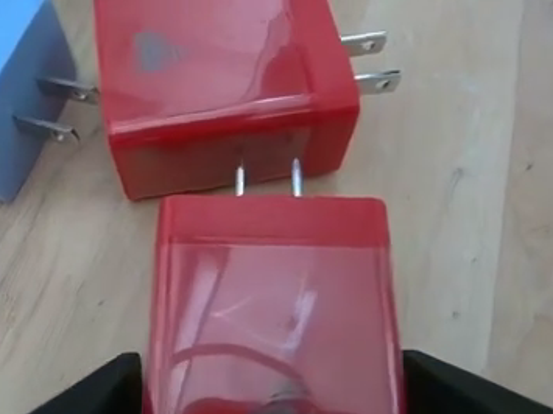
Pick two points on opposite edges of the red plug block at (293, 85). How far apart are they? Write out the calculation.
Physical span ≈ 7.1 cm
Edge pixels: (102, 98), (397, 78)
Span in pixels = sqrt((397 - 102)^2 + (98 - 78)^2) = 296 px
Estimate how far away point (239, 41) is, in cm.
11.2
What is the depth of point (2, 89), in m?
0.113
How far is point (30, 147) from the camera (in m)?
0.125
